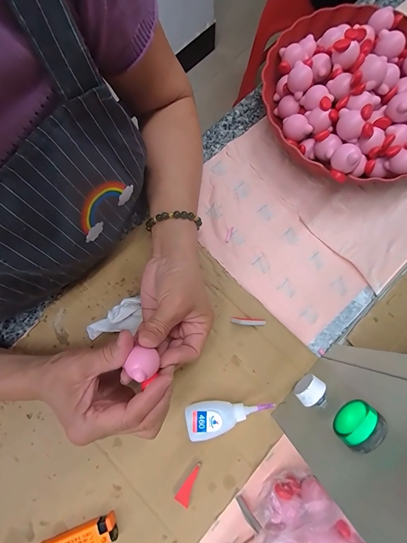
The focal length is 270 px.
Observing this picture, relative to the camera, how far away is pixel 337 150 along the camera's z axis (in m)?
0.29

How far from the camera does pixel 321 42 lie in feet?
1.15

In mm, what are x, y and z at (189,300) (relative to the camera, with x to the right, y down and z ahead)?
(-13, 27, 259)

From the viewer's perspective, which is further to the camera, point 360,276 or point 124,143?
point 360,276

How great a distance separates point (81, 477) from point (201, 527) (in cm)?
13.5

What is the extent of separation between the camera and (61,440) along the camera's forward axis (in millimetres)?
299

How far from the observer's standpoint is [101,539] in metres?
0.27

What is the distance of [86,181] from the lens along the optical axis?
224 mm

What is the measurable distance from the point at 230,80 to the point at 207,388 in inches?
61.11

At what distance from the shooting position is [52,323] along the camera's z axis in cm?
32.5

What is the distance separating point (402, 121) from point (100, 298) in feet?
1.31

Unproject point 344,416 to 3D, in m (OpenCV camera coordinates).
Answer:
(0.089, 0.092, 0.173)

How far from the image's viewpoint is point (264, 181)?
1.180 feet

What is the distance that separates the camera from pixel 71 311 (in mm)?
328

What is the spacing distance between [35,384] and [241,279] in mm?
234

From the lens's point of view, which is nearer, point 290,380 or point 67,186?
point 67,186

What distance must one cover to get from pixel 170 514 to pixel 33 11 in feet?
1.36

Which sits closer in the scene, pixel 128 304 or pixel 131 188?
pixel 131 188

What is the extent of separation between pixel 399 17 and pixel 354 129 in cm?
19.3

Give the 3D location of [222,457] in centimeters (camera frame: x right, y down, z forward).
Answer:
(2.0, 19.8, 29.0)

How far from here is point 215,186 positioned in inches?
14.12

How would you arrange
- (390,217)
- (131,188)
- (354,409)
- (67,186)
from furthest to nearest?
(390,217) → (131,188) → (67,186) → (354,409)

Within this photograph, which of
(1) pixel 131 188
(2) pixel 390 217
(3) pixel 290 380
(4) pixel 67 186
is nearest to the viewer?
(4) pixel 67 186
